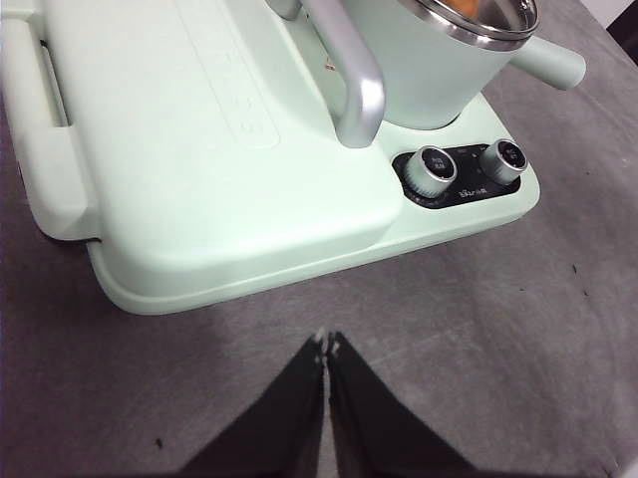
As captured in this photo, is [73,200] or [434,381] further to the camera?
[434,381]

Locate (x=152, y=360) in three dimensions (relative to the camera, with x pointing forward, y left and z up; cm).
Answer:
(25.6, 9.8, -6.9)

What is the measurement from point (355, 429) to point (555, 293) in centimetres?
39.7

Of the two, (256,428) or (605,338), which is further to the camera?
(605,338)

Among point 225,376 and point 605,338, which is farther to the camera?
point 605,338

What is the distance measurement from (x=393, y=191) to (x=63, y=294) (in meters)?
0.197

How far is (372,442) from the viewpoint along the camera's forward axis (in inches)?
2.85

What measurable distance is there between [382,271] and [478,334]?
91mm

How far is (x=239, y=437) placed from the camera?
7.5 cm

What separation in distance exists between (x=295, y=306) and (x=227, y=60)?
0.532 ft

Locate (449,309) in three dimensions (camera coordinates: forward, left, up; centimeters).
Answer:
(35.8, -9.7, -5.5)

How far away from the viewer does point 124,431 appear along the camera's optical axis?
23.4cm

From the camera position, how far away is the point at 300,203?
0.239m

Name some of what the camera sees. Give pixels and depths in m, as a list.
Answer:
- grill plate [179, 139]: 0.230 m

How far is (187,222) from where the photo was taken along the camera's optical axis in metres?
0.209

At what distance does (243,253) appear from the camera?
216 mm

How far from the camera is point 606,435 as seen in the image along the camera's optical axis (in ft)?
1.169

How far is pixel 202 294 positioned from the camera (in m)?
0.230
